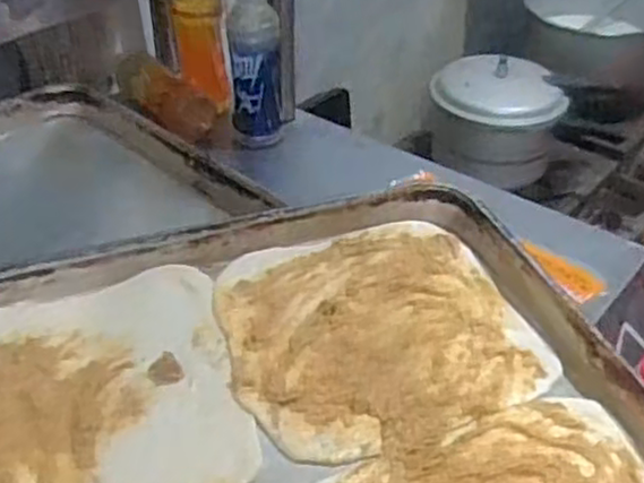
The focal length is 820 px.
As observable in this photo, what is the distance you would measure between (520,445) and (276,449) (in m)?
0.131

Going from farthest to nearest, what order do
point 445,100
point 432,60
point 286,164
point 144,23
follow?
point 432,60 → point 445,100 → point 144,23 → point 286,164

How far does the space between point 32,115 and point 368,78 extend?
113.6 cm

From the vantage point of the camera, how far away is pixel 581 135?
1.807m

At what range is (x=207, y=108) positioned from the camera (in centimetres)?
115.0

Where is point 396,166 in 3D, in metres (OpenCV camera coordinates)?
(0.098, -0.098, 1.075)

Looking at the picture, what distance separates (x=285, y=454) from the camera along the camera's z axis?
0.434 metres

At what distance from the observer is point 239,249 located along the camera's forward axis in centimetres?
56.7

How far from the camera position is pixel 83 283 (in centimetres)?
53.2

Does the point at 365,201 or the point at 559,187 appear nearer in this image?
the point at 365,201

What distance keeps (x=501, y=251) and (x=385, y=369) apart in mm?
129

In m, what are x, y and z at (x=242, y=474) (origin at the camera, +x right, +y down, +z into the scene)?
(-0.041, 0.121, 0.424)

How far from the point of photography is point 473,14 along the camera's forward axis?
2044 millimetres

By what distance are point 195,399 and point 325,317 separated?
101 mm

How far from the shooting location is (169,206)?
68.4 centimetres

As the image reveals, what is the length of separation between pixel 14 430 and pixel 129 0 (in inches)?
37.61

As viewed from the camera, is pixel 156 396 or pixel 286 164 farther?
pixel 286 164

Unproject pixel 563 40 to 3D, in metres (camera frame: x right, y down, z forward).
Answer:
(0.580, -0.484, 1.960)

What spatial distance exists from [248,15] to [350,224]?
528mm

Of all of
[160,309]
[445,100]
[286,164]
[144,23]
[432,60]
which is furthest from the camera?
[432,60]

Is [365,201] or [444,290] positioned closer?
[444,290]

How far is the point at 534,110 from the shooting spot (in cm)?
167.7

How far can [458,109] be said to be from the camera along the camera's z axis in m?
1.685
